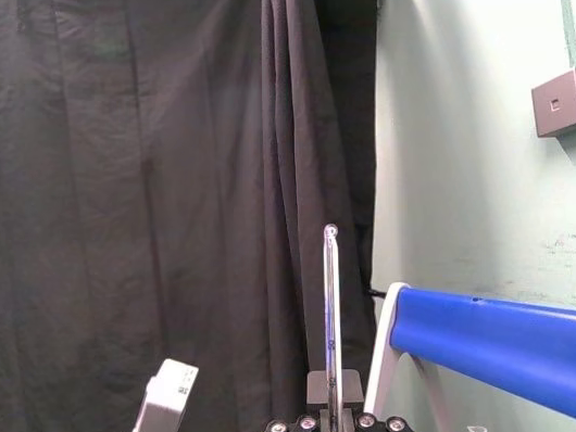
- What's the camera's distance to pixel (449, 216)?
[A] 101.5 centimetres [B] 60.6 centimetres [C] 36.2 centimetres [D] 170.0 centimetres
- [A]
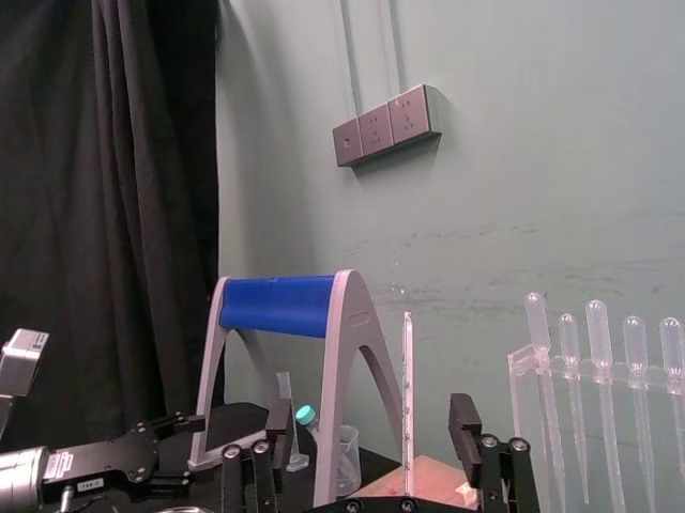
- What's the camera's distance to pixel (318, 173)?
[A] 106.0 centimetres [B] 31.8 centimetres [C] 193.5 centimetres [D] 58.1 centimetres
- [A]
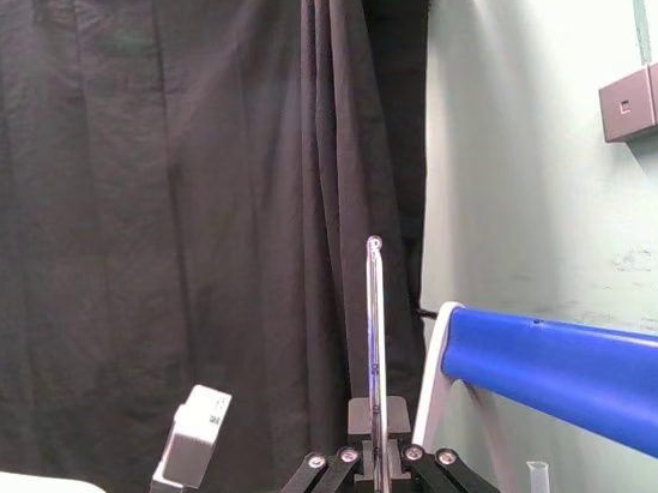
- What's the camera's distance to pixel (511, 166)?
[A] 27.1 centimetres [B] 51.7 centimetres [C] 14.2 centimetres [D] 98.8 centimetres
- [D]
